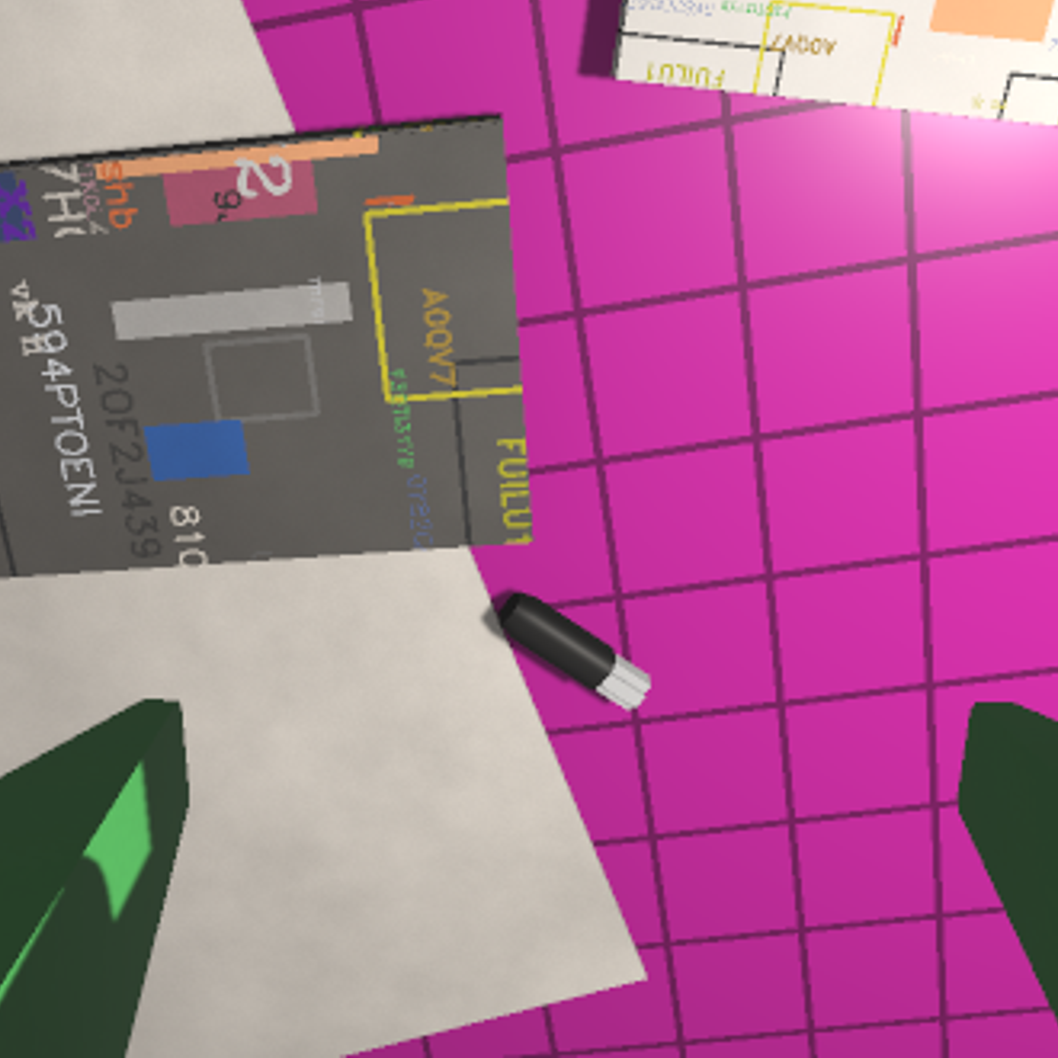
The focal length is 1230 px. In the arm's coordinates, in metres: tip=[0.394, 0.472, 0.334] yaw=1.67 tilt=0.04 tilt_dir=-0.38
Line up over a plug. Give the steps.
Plug: at (572, 649)
Going straight down, the gripper lands at: (510, 217)
Gap right in the image ≈ 0.021 m
Gap up in the image ≈ -0.134 m
Image right, in the arm's axes = (cos(yaw), sin(yaw)) = (cos(1.67), sin(1.67)) = (-0.099, 0.995)
Image up, in the arm's axes = (-sin(yaw), cos(yaw)) = (-0.995, -0.099)
Move = gap right × image right + gap up × image up = 0.021 × (-0.099, 0.995) + (-0.134) × (-0.995, -0.099) = (0.131, 0.034) m
Target = tip + move = (0.394, 0.472) + (0.131, 0.034) = (0.525, 0.506) m
Distance to move = √(0.131² + 0.034²) = 0.135 m
Lined up already (within 0.02 m)? 0.135 ≥ 0.02, so no
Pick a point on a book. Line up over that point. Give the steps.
Book: at (209, 347)
Going straight down, the gripper lands at: (510, 217)
Gap right in the image ≈ -0.087 m
Gap up in the image ≈ -0.034 m
Image right, in the arm's axes = (cos(yaw), sin(yaw)) = (cos(1.67), sin(1.67)) = (-0.099, 0.995)
Image up, in the arm's axes = (-sin(yaw), cos(yaw)) = (-0.995, -0.099)
Move = gap right × image right + gap up × image up = -0.087 × (-0.099, 0.995) + (-0.034) × (-0.995, -0.099) = (0.042, -0.083) m
Target = tip + move = (0.394, 0.472) + (0.042, -0.083) = (0.436, 0.389) m
Distance to move = √(0.042² + (-0.083)²) = 0.093 m
Lined up already (within 0.02 m)? 0.093 ≥ 0.02, so no
